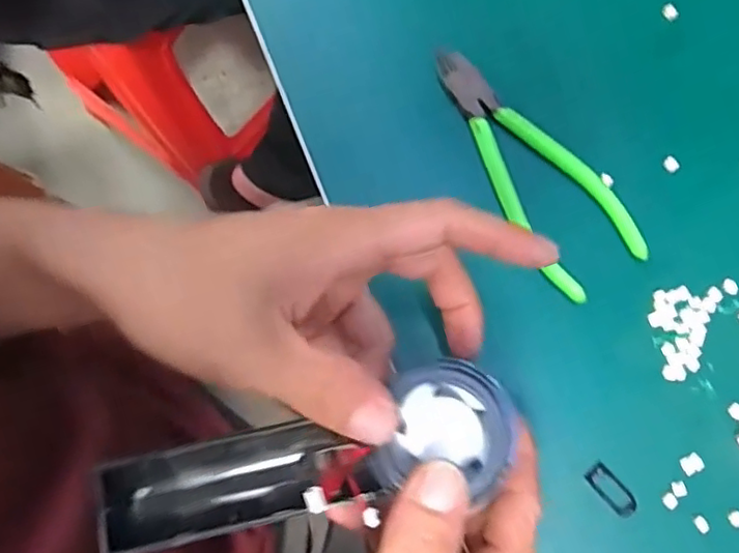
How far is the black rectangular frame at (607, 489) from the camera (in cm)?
30.9
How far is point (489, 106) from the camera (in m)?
0.33
